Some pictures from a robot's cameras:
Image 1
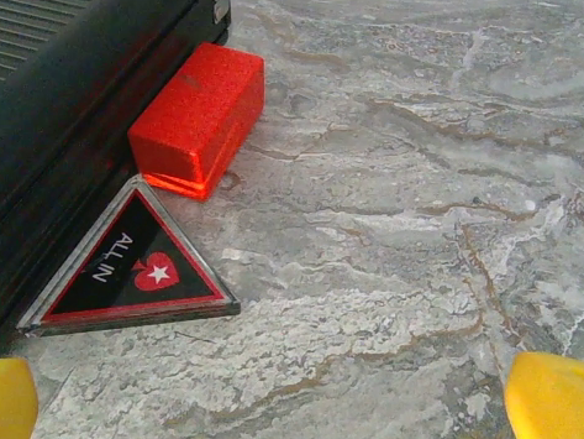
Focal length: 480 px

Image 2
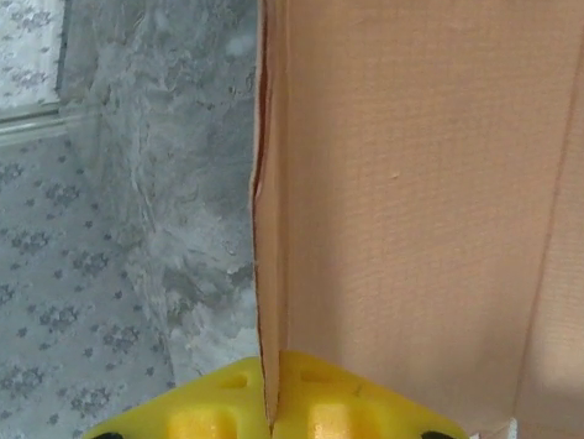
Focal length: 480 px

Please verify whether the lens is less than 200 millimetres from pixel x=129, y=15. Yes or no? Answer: No
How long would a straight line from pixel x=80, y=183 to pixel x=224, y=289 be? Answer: 409 millimetres
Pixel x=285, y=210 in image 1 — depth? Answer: 189 millimetres
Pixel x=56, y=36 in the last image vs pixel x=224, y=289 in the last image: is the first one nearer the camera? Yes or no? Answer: No
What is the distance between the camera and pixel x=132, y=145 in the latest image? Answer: 505 millimetres
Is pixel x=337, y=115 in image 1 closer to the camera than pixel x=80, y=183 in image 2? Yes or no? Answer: Yes
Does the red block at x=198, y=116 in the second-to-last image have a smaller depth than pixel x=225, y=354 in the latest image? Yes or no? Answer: Yes
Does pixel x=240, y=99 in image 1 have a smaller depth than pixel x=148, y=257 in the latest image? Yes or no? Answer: Yes
